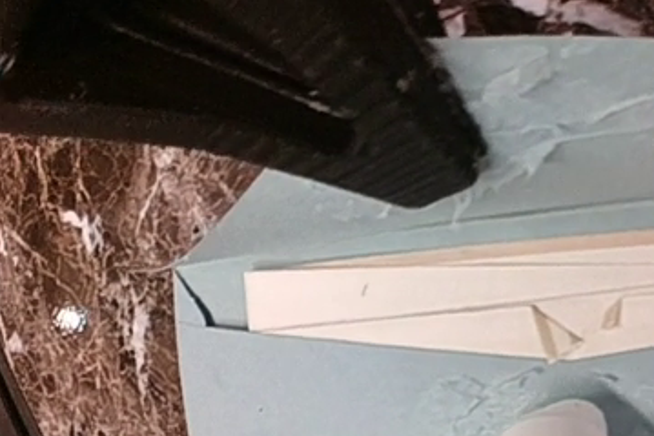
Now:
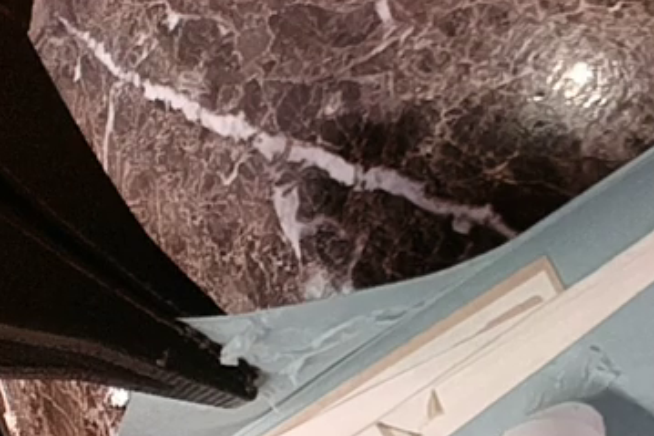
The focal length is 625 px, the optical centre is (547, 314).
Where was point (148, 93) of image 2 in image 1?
out of view
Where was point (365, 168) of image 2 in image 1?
out of view
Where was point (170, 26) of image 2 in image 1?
out of view
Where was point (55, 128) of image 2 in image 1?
moved
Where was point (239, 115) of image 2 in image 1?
out of view
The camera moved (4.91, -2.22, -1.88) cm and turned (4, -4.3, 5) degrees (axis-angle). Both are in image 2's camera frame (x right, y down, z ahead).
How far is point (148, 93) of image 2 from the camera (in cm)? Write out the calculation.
Same point in image 1: out of view, so can't triangulate
Estimated depth ~ 17.1 cm
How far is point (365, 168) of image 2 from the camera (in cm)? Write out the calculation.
Same point in image 1: out of view, so can't triangulate
Estimated depth ~ 13.8 cm
